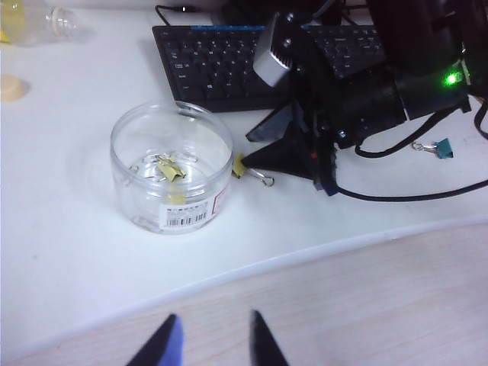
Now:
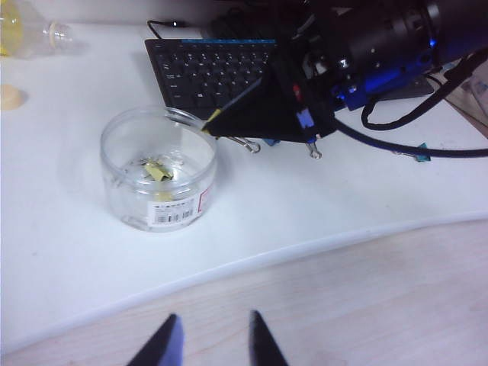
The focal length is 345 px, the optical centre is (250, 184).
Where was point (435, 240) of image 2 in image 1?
[454, 241]
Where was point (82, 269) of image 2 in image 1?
[90, 275]
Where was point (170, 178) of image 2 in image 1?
[183, 176]
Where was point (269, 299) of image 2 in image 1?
[283, 303]
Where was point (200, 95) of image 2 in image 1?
[209, 86]
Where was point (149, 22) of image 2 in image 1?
[157, 7]
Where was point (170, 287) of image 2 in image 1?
[181, 293]
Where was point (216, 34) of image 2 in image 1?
[228, 20]
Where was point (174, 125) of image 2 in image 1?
[187, 121]
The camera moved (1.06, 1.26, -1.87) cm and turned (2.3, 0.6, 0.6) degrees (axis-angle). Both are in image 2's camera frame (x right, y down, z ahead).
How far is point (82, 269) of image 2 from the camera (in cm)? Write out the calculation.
Same point in image 1: (90, 275)
Lens distortion: small
Without the rotation = (90, 275) rotated by (-2.3, -0.6, -0.6) degrees = (85, 292)
Shift in y = 292 - 269 = 23 px
Pixels from centre = 292 - 184 = 108 px
Depth = (focal length * move down - pixels from centre * move ahead) / shift = (345 * 1.26 - 108 * (-1.87)) / 23 = (434.7 - (-201.96)) / 23 = 636.66 / 23 = 27.7 cm
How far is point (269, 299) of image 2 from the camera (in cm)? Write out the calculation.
Same point in image 1: (283, 303)
Lens distortion: small
Without the rotation = (283, 303) rotated by (-2.3, -0.6, -0.6) degrees = (281, 318)
Shift in y = 318 - 299 = 19 px
Pixels from centre = 318 - 184 = 134 px
Depth = (focal length * move down - pixels from centre * move ahead) / shift = (345 * 1.26 - 134 * (-1.87)) / 19 = (434.7 - (-250.58)) / 19 = 685.28 / 19 = 36.1 cm
